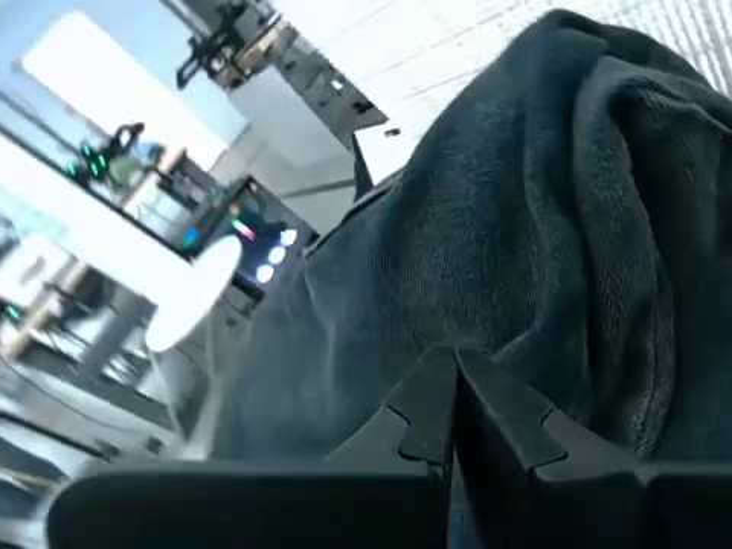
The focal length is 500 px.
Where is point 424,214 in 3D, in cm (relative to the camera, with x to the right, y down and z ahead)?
(1.9, -1.9, 15.5)

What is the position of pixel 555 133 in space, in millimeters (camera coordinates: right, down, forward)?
(51, -38, 129)

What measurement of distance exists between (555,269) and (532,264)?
11mm

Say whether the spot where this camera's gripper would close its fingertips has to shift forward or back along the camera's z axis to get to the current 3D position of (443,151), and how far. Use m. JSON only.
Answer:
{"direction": "forward", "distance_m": 0.045}

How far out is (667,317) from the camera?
0.396ft

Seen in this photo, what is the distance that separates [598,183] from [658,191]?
0.019 m

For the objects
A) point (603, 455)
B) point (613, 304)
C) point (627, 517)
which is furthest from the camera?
point (613, 304)

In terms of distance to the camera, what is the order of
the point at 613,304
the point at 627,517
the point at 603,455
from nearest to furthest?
1. the point at 627,517
2. the point at 603,455
3. the point at 613,304

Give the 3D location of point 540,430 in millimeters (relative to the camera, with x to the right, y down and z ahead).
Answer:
(23, 21, 64)

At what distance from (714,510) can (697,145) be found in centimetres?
11.3

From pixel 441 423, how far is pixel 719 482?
3.8cm

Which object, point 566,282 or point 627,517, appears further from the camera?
point 566,282

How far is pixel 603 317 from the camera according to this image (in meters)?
0.120

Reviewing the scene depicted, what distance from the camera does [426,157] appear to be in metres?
0.157

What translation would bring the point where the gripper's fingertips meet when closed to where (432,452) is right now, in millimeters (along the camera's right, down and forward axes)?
(-11, 1, -49)

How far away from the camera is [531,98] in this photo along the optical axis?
134 mm

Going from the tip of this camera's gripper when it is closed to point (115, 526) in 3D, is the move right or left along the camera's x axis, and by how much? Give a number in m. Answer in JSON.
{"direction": "left", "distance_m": 0.037}

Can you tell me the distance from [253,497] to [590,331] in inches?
4.34

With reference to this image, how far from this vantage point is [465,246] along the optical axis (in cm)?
14.3

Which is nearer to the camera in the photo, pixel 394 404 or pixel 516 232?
pixel 394 404

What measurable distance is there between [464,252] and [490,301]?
1.6cm

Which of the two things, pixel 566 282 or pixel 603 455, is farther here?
pixel 566 282

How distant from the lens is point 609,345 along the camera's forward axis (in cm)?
12.1

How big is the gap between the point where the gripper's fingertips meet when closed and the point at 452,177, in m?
0.065

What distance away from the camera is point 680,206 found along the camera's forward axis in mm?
121

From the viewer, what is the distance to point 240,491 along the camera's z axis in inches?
1.38

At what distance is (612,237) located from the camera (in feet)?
0.382
